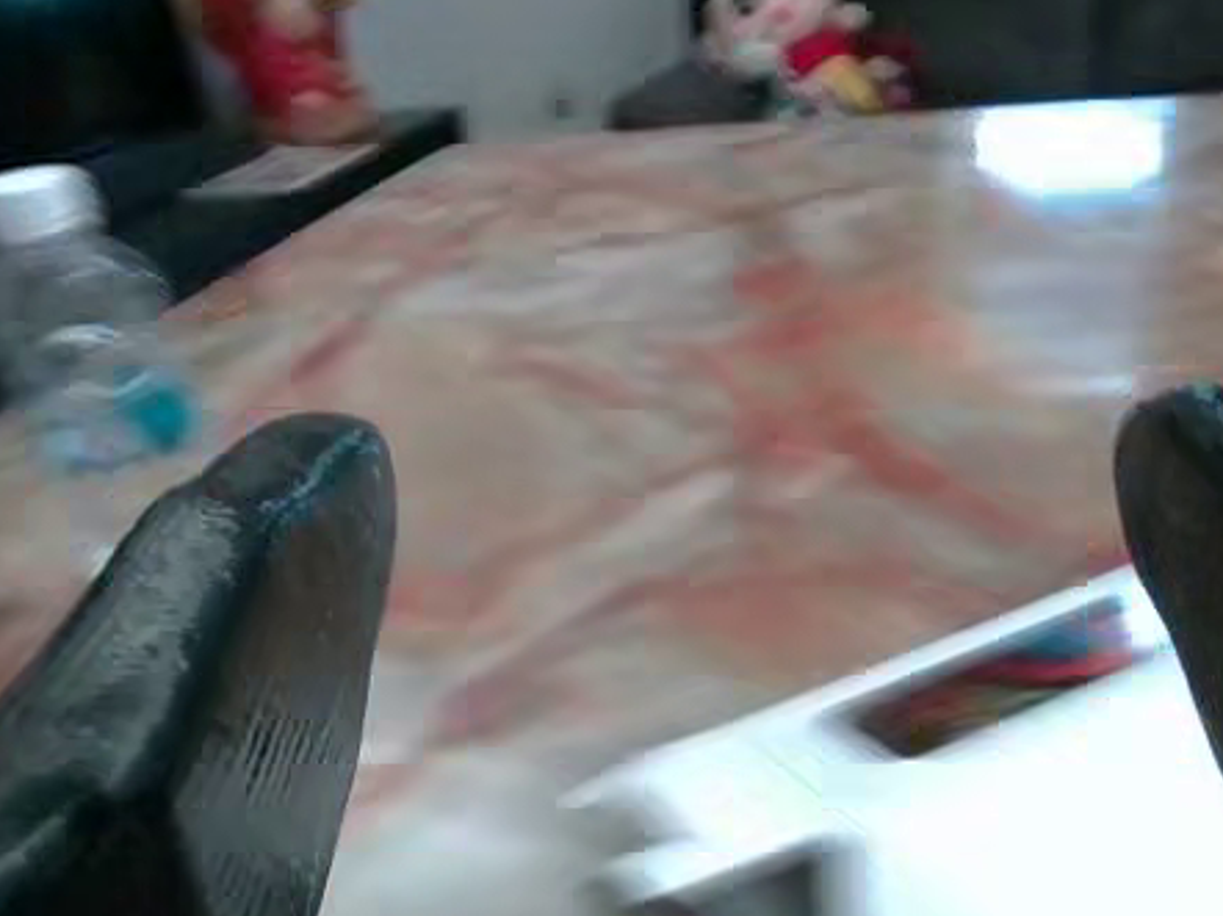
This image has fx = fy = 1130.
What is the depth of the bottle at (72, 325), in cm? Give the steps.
True size ≈ 9.5 cm
Opposite edges: (19, 171), (123, 469)
Size in pixels = √((123 − 19)² + (469 − 171)²) = 316 px
Depth = focal length × true size ÷ size in pixels = 1130 × 9.5 ÷ 316 = 34.0 cm
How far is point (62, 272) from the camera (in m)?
0.347
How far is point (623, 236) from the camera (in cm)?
66.6
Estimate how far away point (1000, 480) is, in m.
0.375
